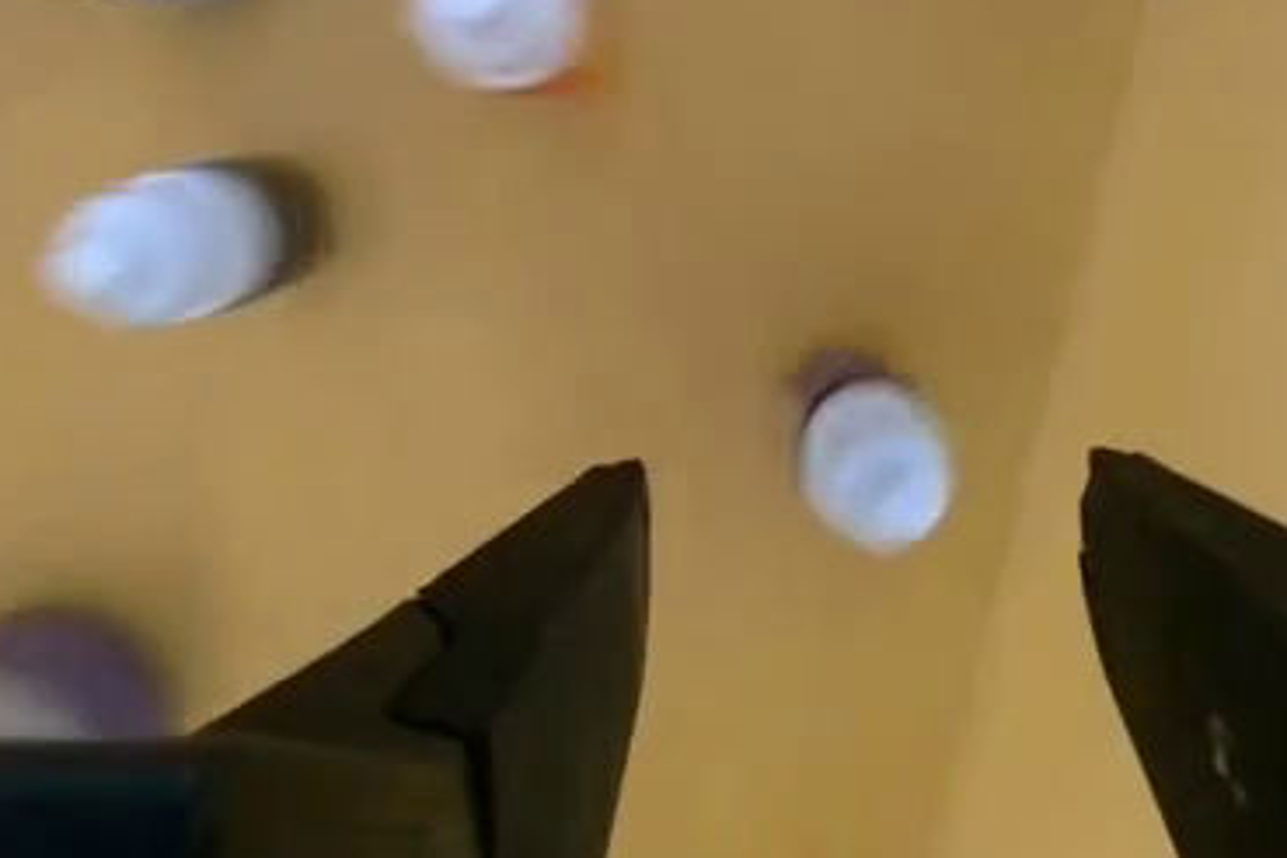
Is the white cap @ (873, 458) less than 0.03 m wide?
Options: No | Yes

Yes

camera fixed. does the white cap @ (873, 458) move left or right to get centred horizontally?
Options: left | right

left

